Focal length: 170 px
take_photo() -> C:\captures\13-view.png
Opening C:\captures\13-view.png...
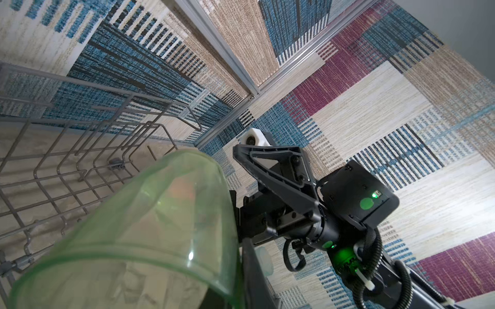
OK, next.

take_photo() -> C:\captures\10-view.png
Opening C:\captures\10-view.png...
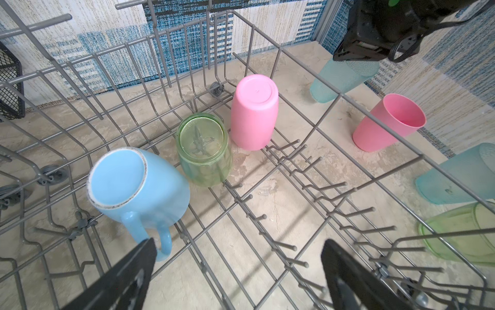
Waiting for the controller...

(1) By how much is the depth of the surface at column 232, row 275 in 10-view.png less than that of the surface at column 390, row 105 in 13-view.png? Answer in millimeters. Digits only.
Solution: 346
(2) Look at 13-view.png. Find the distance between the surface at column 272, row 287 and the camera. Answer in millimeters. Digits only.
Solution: 730
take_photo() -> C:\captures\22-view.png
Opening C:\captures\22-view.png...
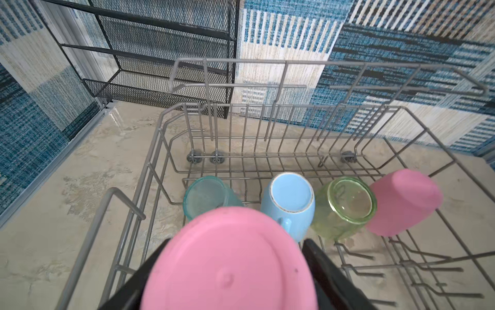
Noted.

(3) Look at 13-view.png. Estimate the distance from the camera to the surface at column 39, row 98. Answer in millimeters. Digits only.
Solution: 343
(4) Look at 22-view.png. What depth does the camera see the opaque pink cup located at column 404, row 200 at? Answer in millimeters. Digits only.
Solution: 240
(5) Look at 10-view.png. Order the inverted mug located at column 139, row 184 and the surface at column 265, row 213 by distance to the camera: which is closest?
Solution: inverted mug located at column 139, row 184
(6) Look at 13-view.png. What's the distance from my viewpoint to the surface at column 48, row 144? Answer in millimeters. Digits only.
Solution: 353
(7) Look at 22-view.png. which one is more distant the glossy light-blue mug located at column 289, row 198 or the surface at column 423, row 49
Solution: surface at column 423, row 49
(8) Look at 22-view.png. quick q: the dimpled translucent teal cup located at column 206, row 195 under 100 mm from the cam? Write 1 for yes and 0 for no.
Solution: 0
